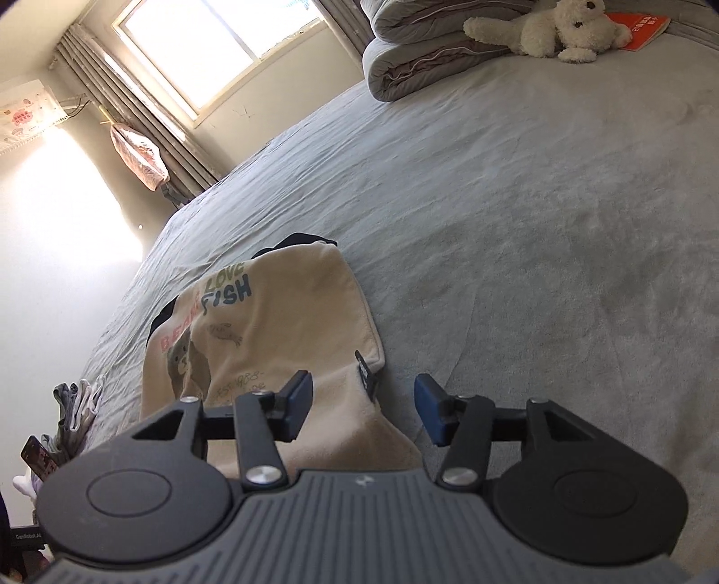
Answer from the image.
Q: Looking at this photo, what's the depth of the surface at (510, 256)?
A: Maybe 22.8 cm.
Q: How far does the camera sit from the surface at (427, 24)?
A: The surface at (427, 24) sits about 56.3 cm away.
Q: camera to the surface at (525, 126) distance pls
A: It's 33.6 cm away.
Q: At what distance from the camera does the surface at (514, 106) appear?
A: Depth: 37.8 cm.
Q: Measure the straight-line distance from the surface at (521, 145) to the surface at (510, 256).
A: It comes to 17.9 cm.
Q: Estimate the distance between the camera and the surface at (262, 64).
A: Roughly 202.3 cm from the viewpoint.
Q: What depth would a depth sensor at the camera report for the surface at (491, 182)?
A: Depth: 30.0 cm.
Q: How far is the surface at (521, 145) from where the picture was taken?
A: Maybe 31.6 cm.
